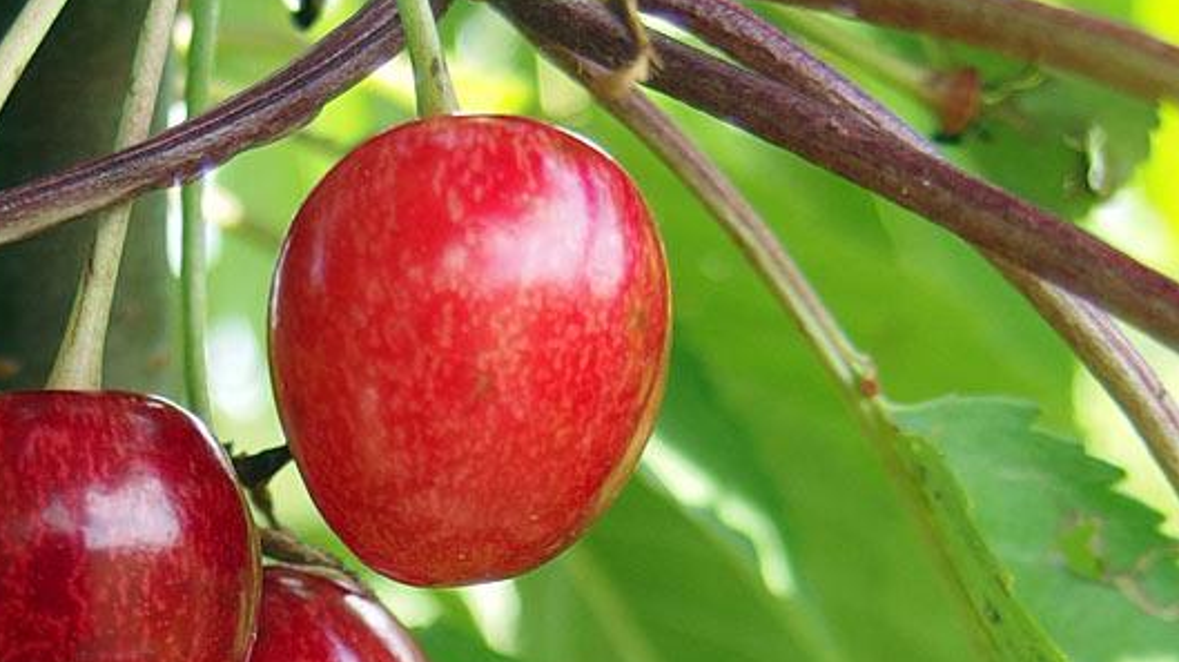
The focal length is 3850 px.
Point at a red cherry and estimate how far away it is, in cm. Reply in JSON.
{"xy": [466, 342], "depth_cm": 18.8}
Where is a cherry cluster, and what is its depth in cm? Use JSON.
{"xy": [241, 656], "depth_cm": 19.8}
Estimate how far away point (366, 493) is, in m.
0.191
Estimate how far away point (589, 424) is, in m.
0.191
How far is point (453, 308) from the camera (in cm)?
18.8
